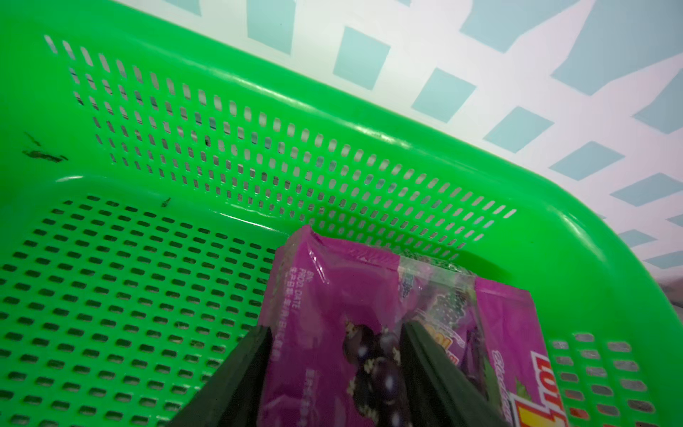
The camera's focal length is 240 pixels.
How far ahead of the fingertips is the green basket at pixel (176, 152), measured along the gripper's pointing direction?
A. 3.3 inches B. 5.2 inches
A
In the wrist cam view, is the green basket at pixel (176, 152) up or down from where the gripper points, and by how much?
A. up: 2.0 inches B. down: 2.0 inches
A
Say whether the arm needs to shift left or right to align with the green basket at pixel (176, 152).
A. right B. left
B
